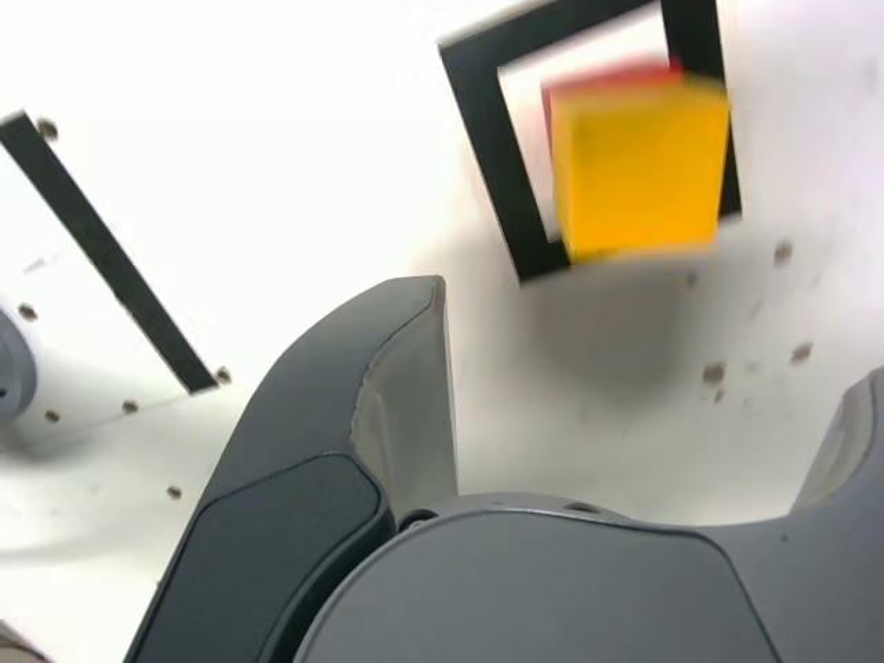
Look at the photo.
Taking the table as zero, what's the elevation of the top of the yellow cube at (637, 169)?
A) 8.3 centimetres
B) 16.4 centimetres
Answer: A
